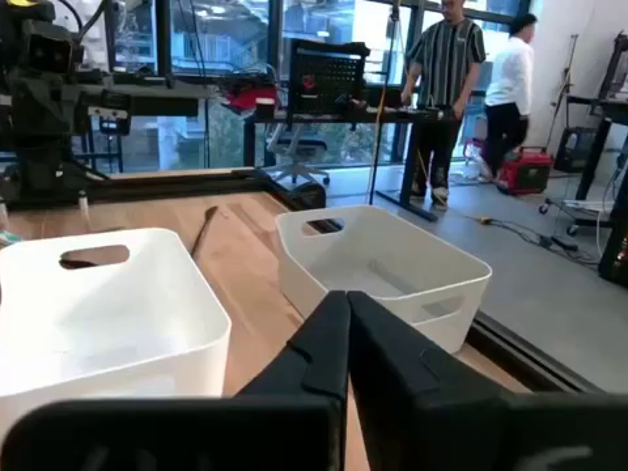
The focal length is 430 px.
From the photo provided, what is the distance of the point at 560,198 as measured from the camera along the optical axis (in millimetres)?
3917

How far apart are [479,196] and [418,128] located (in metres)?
1.045

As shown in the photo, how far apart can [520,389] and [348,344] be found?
33.3cm

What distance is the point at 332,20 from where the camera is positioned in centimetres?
364.0

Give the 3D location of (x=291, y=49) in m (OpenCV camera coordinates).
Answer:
(-0.118, -0.970, 2.203)

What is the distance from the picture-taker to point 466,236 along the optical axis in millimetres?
3046

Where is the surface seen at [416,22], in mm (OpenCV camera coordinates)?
(950, -1964, 3908)

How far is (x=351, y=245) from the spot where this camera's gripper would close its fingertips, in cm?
40.6

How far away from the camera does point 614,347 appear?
190.7cm

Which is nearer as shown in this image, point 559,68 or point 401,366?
point 401,366

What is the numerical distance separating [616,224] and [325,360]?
2.991 m

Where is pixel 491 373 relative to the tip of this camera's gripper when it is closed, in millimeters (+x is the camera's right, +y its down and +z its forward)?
(141, 99, 251)

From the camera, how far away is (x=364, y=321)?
0.086 metres

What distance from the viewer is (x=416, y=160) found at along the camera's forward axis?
347.3 centimetres

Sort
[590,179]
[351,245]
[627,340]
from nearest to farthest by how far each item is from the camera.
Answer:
1. [351,245]
2. [627,340]
3. [590,179]

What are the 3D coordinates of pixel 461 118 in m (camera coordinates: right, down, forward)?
(1.086, -0.863, 3.128)

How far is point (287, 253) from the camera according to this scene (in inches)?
16.44

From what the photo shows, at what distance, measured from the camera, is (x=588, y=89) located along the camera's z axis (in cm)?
504.1

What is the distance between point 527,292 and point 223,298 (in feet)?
7.500

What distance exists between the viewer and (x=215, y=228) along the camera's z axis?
62.1 cm

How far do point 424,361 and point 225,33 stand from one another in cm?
373.8

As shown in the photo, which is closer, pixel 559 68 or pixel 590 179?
pixel 590 179

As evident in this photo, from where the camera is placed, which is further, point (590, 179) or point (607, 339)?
point (590, 179)

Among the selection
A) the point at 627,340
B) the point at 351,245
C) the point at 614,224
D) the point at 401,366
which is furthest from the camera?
the point at 614,224

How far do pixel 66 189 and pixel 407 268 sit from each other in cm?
53.0

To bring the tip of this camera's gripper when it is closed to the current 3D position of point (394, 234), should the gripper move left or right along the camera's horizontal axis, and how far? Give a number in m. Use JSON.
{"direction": "right", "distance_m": 0.080}

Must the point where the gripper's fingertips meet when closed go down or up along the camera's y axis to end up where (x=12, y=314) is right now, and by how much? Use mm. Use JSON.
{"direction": "down", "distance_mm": 40}
